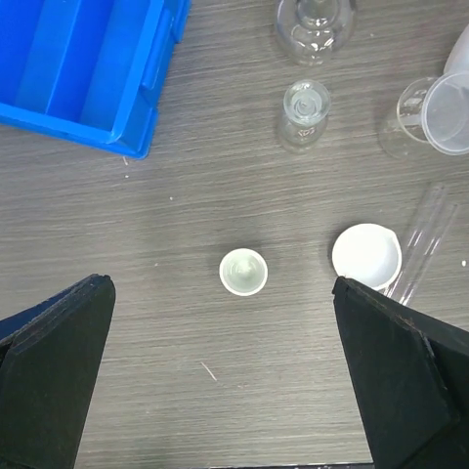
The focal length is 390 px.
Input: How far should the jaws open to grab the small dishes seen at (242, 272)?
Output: roughly 0.047m
